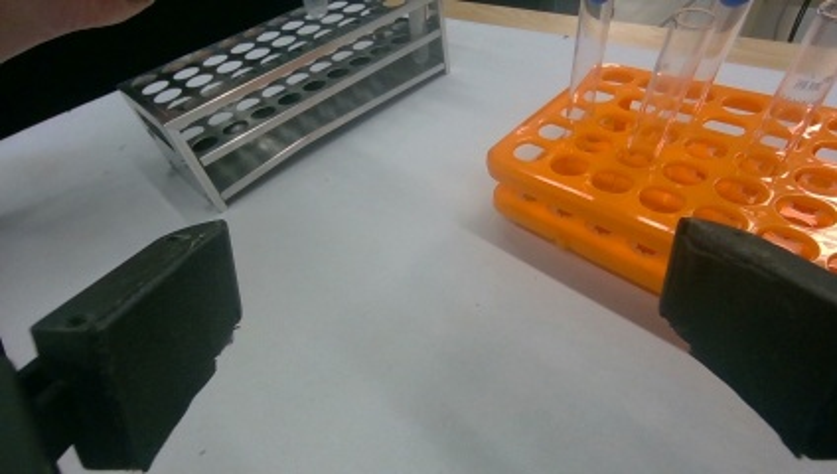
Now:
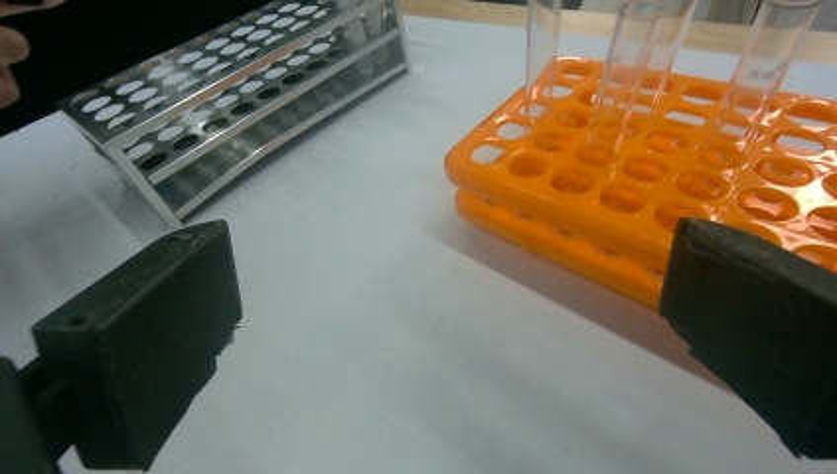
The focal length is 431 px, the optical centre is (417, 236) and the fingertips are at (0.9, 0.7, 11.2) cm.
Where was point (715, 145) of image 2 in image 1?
[755, 154]
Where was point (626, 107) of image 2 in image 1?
[669, 115]
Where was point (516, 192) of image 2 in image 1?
[556, 189]
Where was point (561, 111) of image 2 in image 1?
[601, 115]
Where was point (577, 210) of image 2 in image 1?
[615, 209]
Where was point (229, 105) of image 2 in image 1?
[275, 95]
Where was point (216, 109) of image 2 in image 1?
[262, 98]
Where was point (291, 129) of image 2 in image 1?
[332, 121]
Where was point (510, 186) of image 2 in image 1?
[550, 183]
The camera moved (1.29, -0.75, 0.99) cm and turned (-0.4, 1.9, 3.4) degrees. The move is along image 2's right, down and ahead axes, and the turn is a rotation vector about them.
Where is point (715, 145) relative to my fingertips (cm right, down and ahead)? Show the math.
Same point in image 1: (755, 154)
Lens distortion: small
Corrected for the turn = (755, 154) rotated by (0.4, -1.9, -3.4) degrees = (728, 134)
Shift in x = 728 - 715 = 13 px
Pixels from centre = 728 - 417 = 311 px
Depth = (focal length * move right - pixels from centre * move ahead) / shift = (431 * 1.29 - 311 * 0.99) / 13 = (555.99 - 307.89) / 13 = 248.1 / 13 = 19.1 cm
Right of the camera ~ 13.4 cm
Down from the camera ~ -4.1 cm
From the fingertips = (right, down, depth) - fingertips = (13.4, -4.1, 19.1) - (0.9, 0.7, 11.2) = (12.5, -4.8, 7.9) cm
Would closing now pinch that exact spot? no
